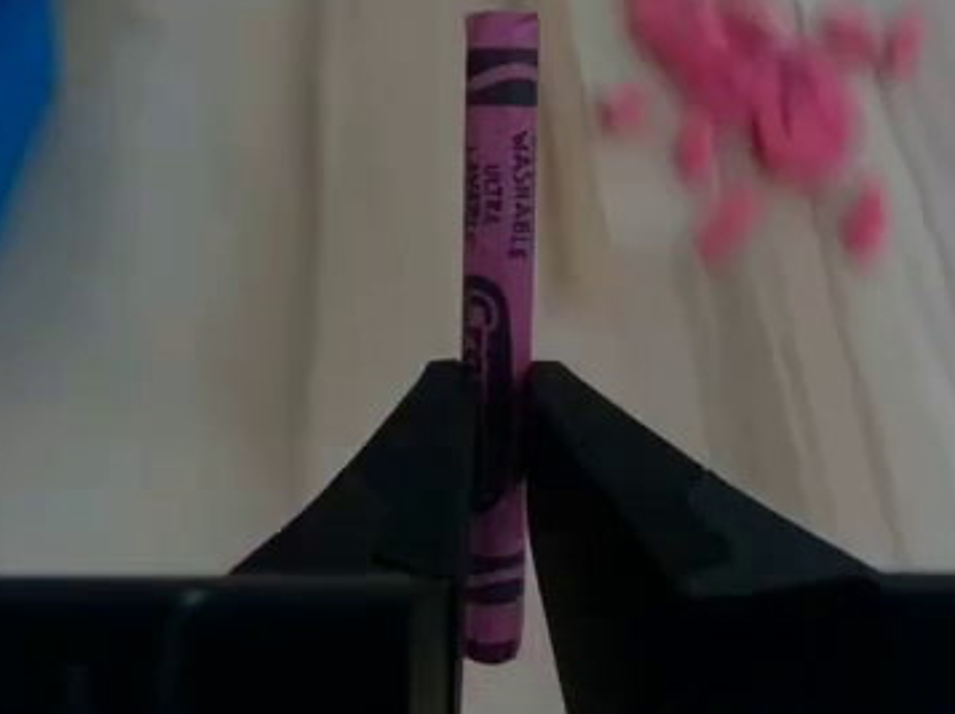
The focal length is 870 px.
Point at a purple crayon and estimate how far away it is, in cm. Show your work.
Location: (496, 164)
Opposite edges: (493, 664), (503, 12)
Size in pixels = √((503 - 493)² + (664 - 12)²) = 652 px
Real size ≈ 7.7 cm
Depth = focal length · real size / size in pixels = 870 · 7.7 / 652 = 10.3 cm
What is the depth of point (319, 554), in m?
0.061
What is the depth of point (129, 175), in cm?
27.5
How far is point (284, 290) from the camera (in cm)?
26.0
